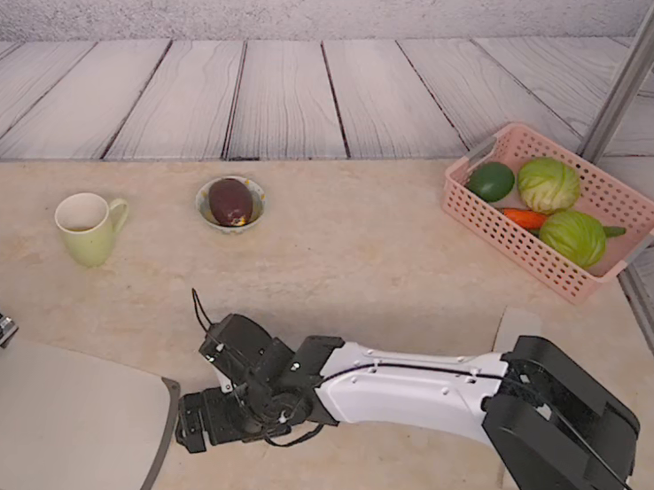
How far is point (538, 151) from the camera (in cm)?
117.8
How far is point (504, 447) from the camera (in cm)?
48.3
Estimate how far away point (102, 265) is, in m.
1.088
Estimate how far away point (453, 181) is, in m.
1.107
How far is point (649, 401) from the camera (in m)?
0.942
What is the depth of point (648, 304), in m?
1.088
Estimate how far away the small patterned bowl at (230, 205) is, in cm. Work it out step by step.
True size ≈ 11.6 cm
Opposite edges: (196, 205), (265, 205)
Size in pixels = 265 - 196 = 69 px
Focal length ≈ 670 px
Distance from the camera = focal length × true size / size in pixels = 670 × 11.6 / 69 = 112.6 cm
